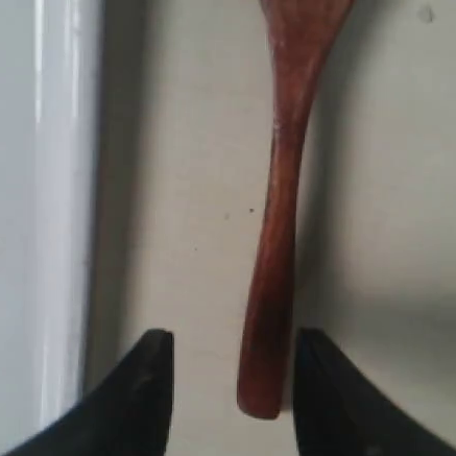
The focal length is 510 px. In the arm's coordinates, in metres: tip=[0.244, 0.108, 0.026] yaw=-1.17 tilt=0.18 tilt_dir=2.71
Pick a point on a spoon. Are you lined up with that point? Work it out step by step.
Spoon: at (281, 231)
Where the gripper would land: (250, 287)
Offset right in the picture ≈ 0.007 m
Offset up in the picture ≈ 0.019 m
Picture right, in the arm's axes = (cos(yaw), sin(yaw)) = (cos(-1.17), sin(-1.17)) = (0.390, -0.921)
Picture up, in the arm's axes = (-sin(yaw), cos(yaw)) = (0.921, 0.390)
Move = offset right × picture right + offset up × picture up = 0.007 × (0.390, -0.921) + 0.019 × (0.921, 0.390) = (0.020, 0.001) m
Goal = tip + move = (0.244, 0.108) + (0.020, 0.001) = (0.264, 0.109) m
Length of the move = √(0.020² + 0.001²) = 0.02002 m
Lined up (within 0.02 m)? 0.02002 ≥ 0.02, so no
